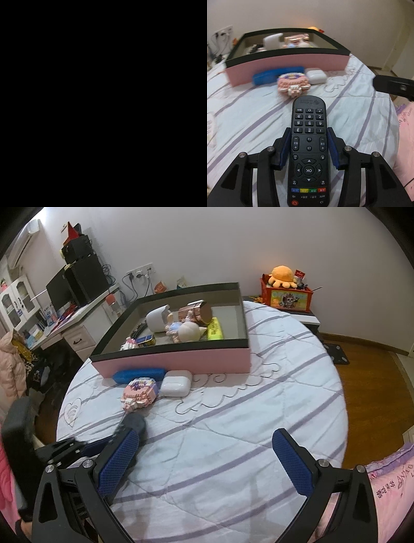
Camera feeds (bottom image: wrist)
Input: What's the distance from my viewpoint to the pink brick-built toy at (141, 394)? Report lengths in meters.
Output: Estimated at 0.202 m.
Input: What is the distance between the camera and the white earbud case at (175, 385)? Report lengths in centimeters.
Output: I'd estimate 21.5 cm.
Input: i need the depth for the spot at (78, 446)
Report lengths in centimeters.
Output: 14.3 cm.
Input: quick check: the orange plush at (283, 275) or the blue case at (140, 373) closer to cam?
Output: The blue case is closer to the camera.
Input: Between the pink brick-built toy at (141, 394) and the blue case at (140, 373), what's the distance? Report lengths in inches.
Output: It's about 1.9 in.
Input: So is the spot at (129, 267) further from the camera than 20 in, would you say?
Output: yes
